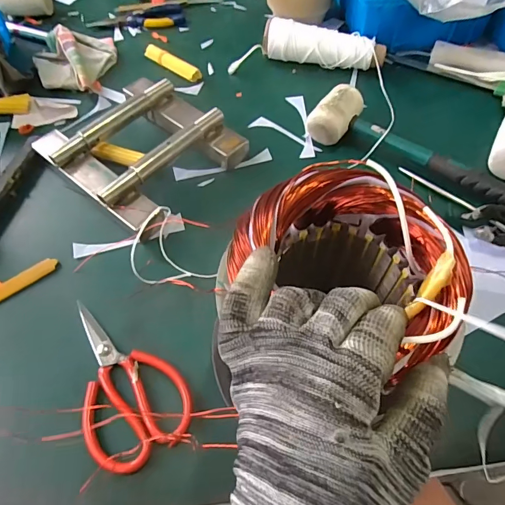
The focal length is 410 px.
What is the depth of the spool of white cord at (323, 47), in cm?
58.4
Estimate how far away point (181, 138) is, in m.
0.472
